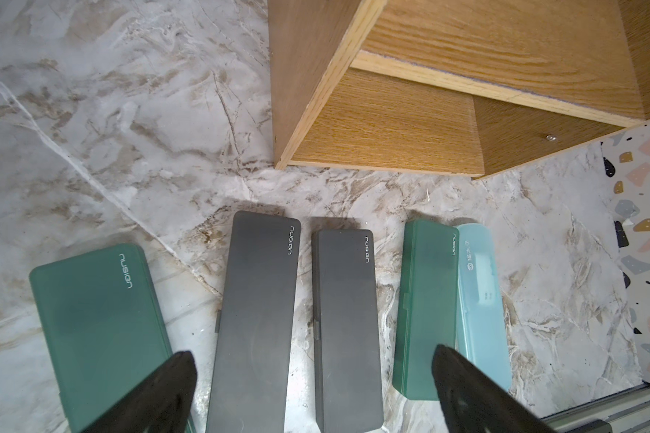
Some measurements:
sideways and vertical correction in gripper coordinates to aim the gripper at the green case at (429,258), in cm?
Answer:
14.4 centimetres right; 8.8 centimetres down
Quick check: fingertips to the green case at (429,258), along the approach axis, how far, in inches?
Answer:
7.6 inches
